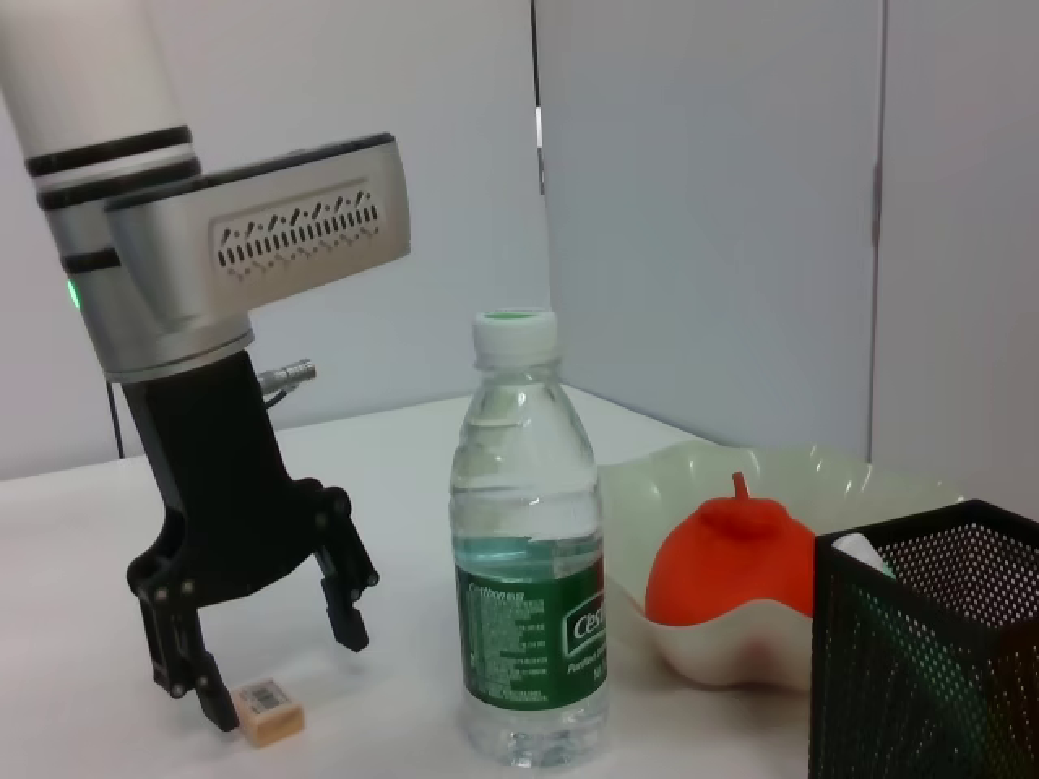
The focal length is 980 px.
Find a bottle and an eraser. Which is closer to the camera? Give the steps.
Bottle: pixel (528, 554), depth: about 36.3 cm
Eraser: pixel (268, 711), depth: about 41.5 cm
Depths: 36.3 < 41.5
Answer: bottle
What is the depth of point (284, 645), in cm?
49.5
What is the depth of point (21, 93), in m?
0.313
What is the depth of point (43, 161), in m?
0.321
